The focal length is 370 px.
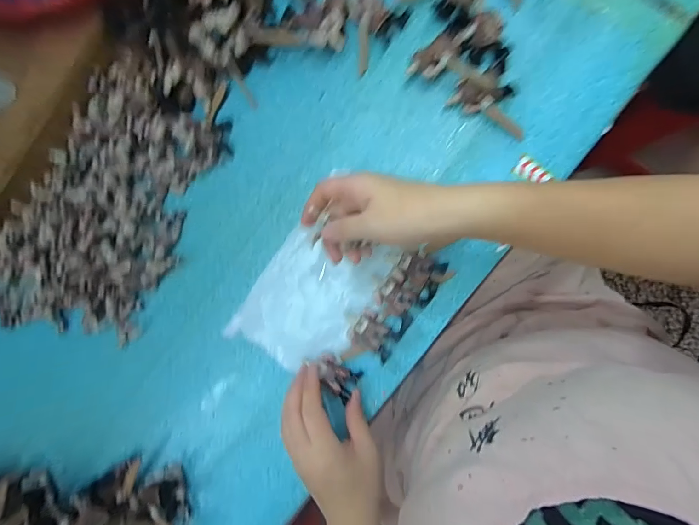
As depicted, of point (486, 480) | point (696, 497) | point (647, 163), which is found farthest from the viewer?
point (647, 163)

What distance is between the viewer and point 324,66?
0.37m

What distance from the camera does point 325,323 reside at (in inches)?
14.91

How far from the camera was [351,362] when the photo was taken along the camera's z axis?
37.3cm

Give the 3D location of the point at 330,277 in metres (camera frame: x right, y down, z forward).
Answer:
(-0.020, 0.015, 0.377)

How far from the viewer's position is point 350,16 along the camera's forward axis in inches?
14.05

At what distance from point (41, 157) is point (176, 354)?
0.24m

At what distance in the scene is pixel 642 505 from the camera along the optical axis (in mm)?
170

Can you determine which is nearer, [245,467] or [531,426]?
[531,426]

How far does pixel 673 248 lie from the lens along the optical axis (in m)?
0.25

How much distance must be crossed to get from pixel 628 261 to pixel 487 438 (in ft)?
0.52

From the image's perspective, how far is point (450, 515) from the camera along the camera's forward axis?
0.24 metres

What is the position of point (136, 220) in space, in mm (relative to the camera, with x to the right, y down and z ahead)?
(-216, -42, 373)

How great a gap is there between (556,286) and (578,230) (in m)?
0.22

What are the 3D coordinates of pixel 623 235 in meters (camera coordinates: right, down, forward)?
(0.192, -0.019, 0.258)

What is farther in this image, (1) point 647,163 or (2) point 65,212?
(1) point 647,163

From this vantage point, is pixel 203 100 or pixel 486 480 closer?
pixel 486 480

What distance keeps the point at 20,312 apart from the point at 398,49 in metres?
0.48

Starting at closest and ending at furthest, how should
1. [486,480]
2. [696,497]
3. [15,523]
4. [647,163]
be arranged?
[696,497] → [486,480] → [15,523] → [647,163]

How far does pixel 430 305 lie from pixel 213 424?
0.26 meters

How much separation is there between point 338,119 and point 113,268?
263 mm

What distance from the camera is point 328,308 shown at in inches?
14.88

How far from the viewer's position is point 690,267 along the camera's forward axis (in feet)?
0.81
